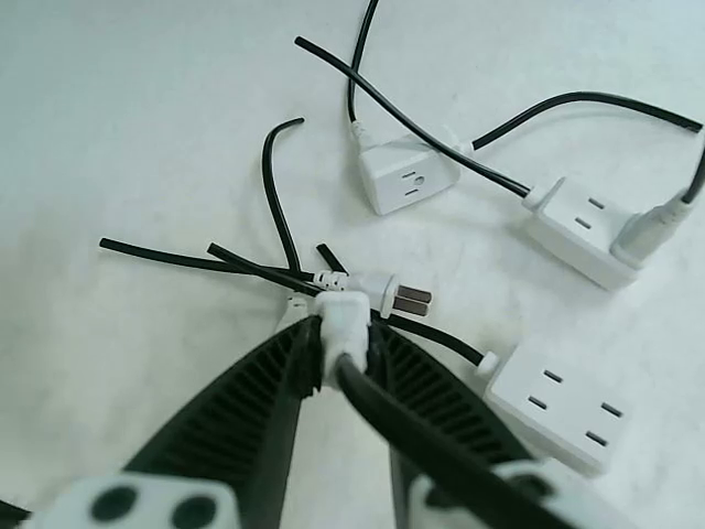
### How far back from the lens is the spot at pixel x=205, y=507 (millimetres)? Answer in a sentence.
The spot at pixel x=205, y=507 appears at a camera distance of 71 millimetres.

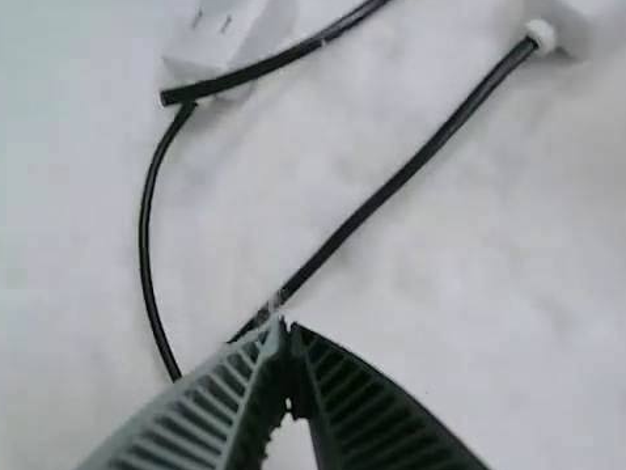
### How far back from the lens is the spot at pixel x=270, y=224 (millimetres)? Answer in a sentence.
The spot at pixel x=270, y=224 appears at a camera distance of 166 millimetres.

